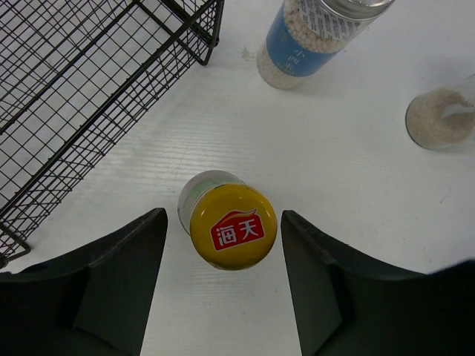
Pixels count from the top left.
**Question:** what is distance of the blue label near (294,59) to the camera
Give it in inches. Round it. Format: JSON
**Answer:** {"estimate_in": 9}

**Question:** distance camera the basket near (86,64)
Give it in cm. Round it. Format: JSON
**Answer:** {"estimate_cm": 27}

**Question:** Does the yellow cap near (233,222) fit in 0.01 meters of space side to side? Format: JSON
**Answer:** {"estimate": false}

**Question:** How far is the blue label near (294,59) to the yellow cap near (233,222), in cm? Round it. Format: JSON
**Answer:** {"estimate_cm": 18}

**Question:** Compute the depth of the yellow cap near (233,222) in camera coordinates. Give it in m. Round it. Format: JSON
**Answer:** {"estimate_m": 0.10}

